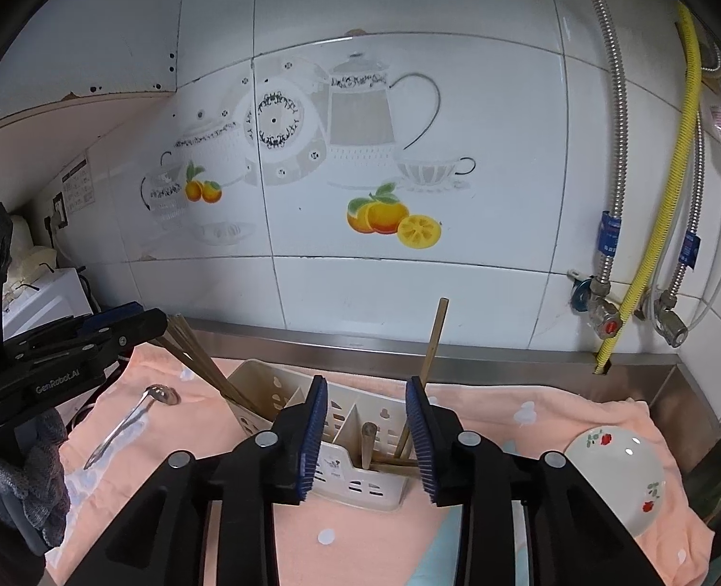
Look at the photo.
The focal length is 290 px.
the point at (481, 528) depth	4.5cm
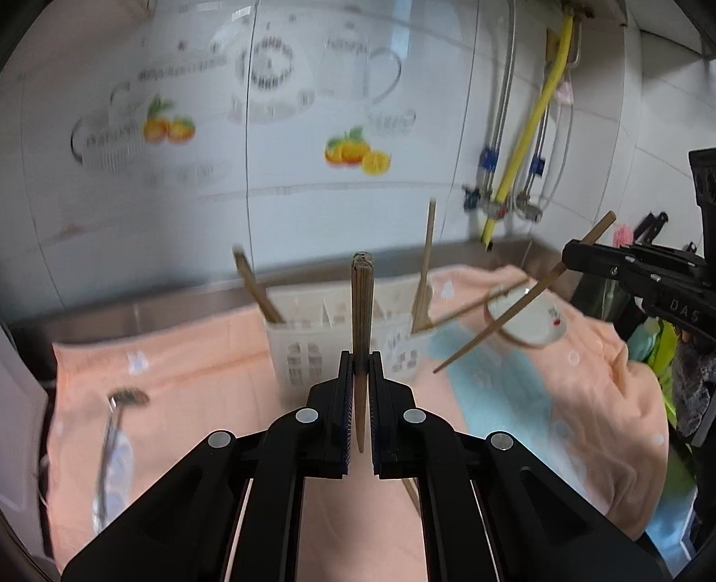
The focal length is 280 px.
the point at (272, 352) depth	27.7cm
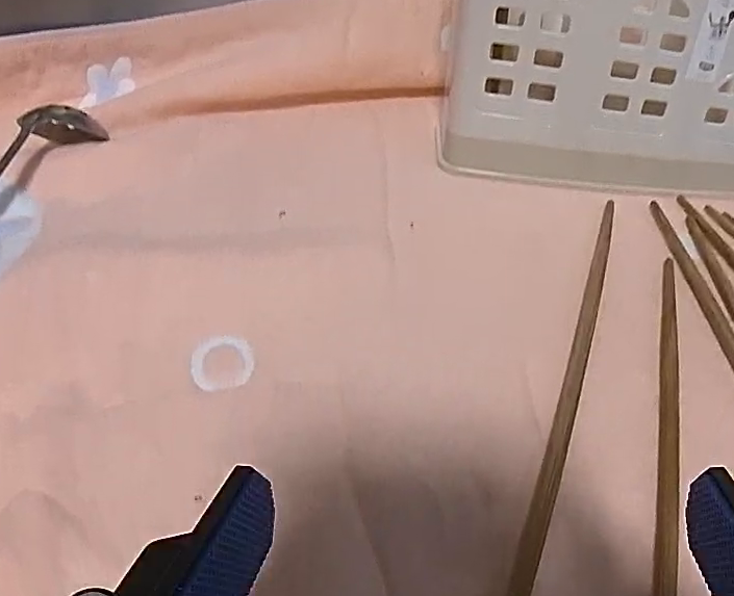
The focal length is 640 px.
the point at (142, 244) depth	28.8cm
